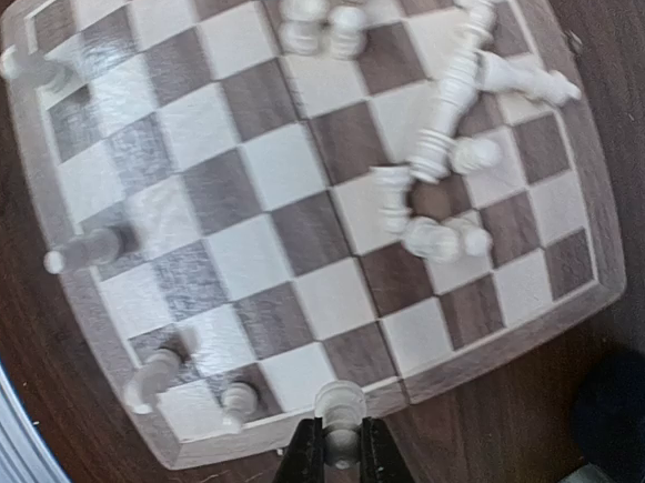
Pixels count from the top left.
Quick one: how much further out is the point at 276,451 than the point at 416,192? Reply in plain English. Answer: About 2 inches further away.
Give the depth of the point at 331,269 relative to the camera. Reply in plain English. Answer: 6 inches from the camera.
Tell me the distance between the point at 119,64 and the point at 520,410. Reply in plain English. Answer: About 12 inches, straight-line.
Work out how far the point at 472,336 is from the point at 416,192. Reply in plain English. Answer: Somewhere around 3 inches.
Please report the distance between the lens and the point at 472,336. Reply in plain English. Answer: Depth: 7 inches.
